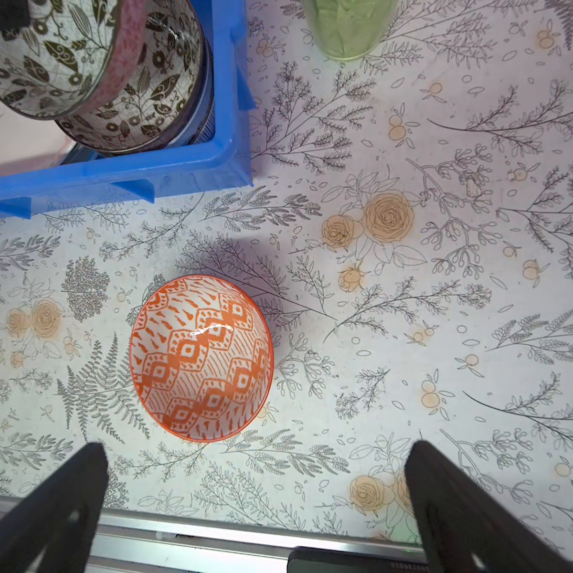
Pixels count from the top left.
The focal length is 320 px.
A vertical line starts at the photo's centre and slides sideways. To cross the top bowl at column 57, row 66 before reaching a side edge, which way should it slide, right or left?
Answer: left
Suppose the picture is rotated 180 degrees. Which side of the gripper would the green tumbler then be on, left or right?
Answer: left
